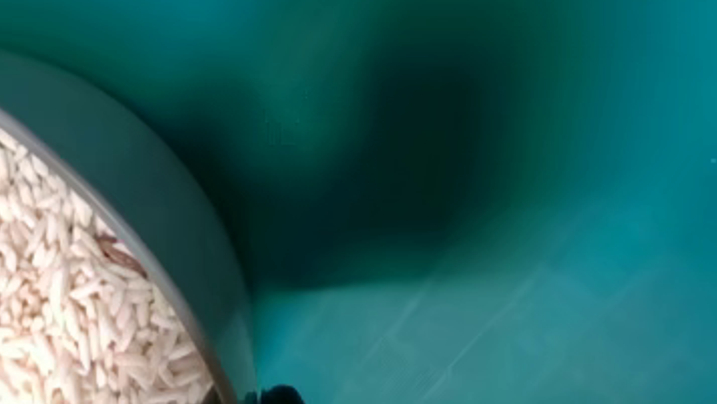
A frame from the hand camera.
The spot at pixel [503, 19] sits 0.099 metres from the camera.
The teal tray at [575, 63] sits 0.101 metres from the camera.
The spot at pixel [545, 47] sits 0.100 metres from the camera.
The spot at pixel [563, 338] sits 0.115 metres from the camera.
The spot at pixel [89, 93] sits 0.102 metres from the camera.
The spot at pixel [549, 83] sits 0.102 metres from the camera.
